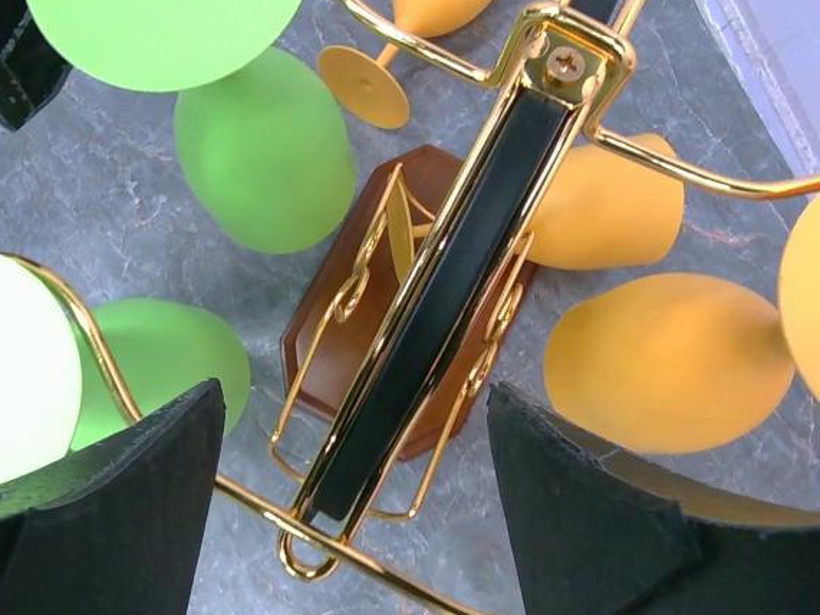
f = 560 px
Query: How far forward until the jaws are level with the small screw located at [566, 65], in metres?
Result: 0.033
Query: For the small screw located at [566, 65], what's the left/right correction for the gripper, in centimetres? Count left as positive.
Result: -4.4
